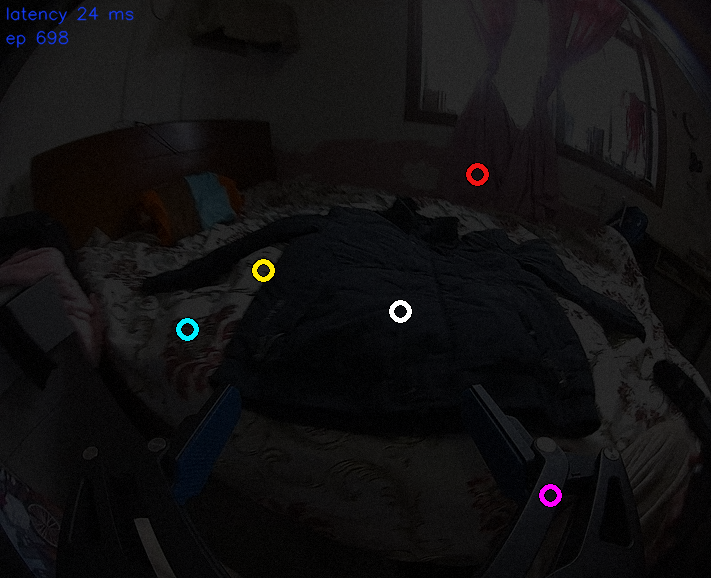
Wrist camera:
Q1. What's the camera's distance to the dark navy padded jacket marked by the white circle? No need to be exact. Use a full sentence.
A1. The depth at the dark navy padded jacket marked by the white circle is 35 centimeters.

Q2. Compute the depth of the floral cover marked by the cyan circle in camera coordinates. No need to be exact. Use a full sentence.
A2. The camera sees the floral cover marked by the cyan circle at a depth of 34 centimeters.

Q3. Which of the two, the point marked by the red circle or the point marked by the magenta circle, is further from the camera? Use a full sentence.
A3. Comparing the point marked by the magenta circle and the point marked by the red circle, the more distant object is the point marked by the red circle.

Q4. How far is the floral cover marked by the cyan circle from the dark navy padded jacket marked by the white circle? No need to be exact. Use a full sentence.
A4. From the floral cover marked by the cyan circle to the dark navy padded jacket marked by the white circle it is 30 centimeters.

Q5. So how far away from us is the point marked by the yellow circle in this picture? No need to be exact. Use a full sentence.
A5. The distance between the lens and the point marked by the yellow circle is 45 centimeters.

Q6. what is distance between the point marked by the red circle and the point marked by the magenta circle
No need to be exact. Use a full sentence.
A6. The vector from the point marked by the red circle to the point marked by the magenta circle has a length of 152 centimeters.

